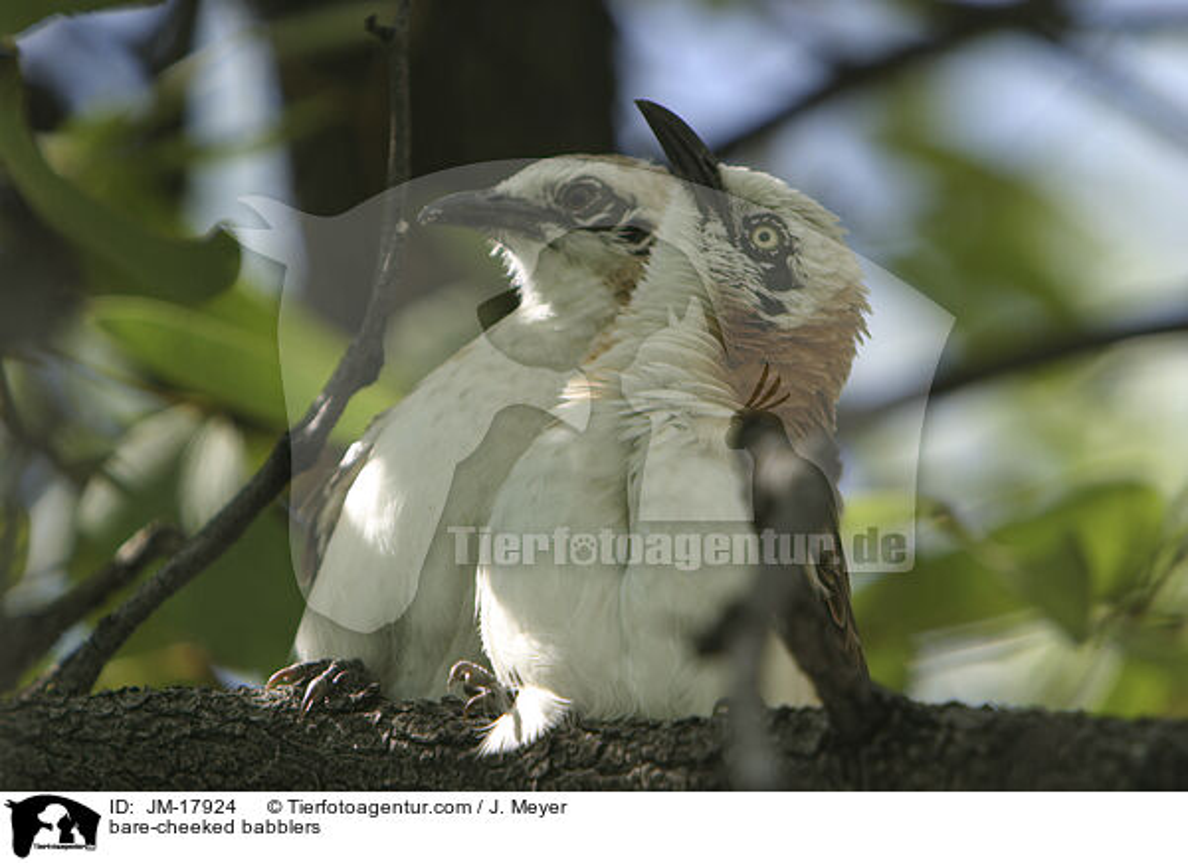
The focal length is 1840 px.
- the bird seen at column 670, row 458 est. width: 2.6 inches
- the green leaf seen at column 236, row 357 width across: 1.1 inches
- camera depth of the green leaf seen at column 236, row 357: 17.6 inches
- which farther the thin twig seen at column 792, row 584 or the bird seen at column 670, row 458: the bird
